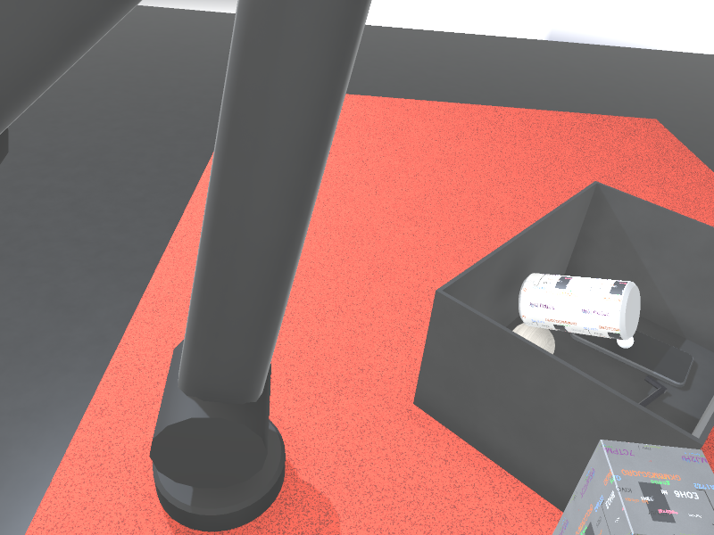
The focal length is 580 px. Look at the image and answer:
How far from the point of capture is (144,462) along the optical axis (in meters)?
0.60

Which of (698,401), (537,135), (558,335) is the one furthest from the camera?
(537,135)

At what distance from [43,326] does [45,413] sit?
0.33m

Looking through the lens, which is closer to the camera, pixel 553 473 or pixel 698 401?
pixel 553 473

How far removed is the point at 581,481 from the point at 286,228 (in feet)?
0.94

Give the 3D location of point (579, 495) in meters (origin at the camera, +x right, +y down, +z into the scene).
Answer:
(0.167, 0.171, 0.439)

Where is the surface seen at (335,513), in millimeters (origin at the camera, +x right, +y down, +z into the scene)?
(-21, 239, 568)

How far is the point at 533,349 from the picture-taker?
53.4 centimetres

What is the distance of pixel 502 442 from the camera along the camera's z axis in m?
0.61

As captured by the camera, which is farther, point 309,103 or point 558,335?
point 558,335

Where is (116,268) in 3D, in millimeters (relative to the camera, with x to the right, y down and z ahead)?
(-770, 4, 1872)

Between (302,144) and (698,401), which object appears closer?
(302,144)

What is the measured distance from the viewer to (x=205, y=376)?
46.2 cm

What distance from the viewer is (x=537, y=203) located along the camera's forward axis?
3.676ft

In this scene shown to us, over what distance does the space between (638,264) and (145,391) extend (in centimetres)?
67.6

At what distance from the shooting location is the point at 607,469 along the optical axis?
398 mm

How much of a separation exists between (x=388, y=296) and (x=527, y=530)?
0.37 meters

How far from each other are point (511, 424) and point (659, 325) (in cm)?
38.3

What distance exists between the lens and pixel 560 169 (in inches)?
49.38

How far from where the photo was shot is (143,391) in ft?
2.20

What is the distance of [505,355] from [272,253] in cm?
27.3

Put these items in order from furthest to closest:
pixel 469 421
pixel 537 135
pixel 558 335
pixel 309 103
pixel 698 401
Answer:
pixel 537 135 > pixel 558 335 > pixel 698 401 > pixel 469 421 > pixel 309 103

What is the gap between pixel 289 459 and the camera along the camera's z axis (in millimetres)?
613
